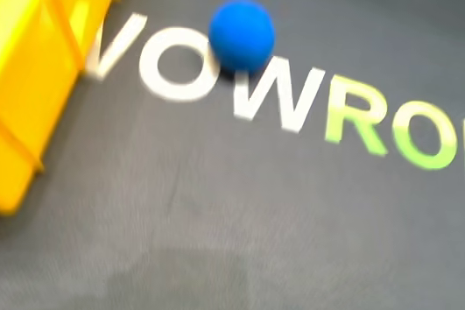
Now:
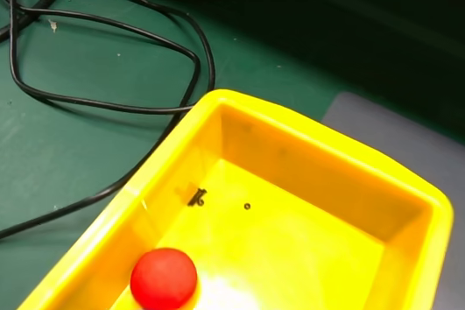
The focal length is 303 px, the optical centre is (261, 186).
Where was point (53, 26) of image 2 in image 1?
out of view
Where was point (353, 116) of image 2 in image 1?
out of view
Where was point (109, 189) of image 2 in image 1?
out of view
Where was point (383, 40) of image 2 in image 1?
out of view
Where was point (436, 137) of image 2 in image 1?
out of view
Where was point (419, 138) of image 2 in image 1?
out of view
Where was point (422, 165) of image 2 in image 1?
out of view
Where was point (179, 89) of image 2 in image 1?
out of view
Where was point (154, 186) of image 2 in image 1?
out of view
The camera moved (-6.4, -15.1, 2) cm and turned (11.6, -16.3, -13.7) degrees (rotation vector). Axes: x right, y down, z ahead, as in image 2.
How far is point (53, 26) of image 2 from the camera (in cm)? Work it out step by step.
Same point in image 1: out of view, so can't triangulate
Estimated depth ≈ 31.9 cm
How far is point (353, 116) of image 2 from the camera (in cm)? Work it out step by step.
Same point in image 1: out of view, so can't triangulate
Estimated depth ≈ 28.9 cm
